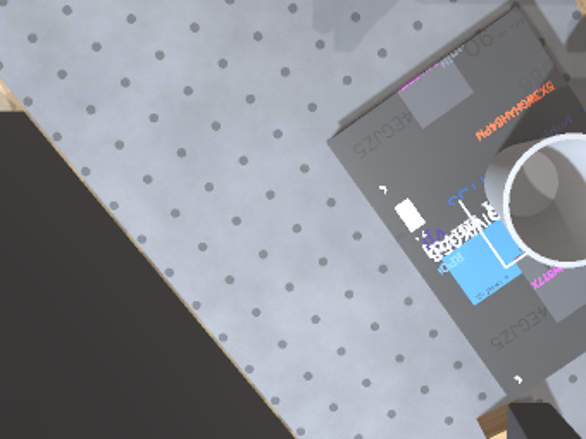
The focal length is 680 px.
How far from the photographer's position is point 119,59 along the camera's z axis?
42.6cm

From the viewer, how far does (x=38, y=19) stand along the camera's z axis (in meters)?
0.424

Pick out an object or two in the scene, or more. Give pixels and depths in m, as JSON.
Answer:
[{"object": "book", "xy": [454, 221], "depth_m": 0.418}, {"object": "cup", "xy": [564, 197], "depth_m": 0.398}]

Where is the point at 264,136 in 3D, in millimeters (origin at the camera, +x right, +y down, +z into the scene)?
(-18, -53, 431)

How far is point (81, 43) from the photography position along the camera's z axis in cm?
42.6

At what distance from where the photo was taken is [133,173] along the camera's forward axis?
0.438 m

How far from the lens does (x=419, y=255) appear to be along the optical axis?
16.66 inches

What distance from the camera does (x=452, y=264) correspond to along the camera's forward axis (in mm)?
423

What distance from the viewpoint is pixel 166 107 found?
43.0 centimetres

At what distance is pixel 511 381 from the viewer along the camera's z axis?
17.12 inches
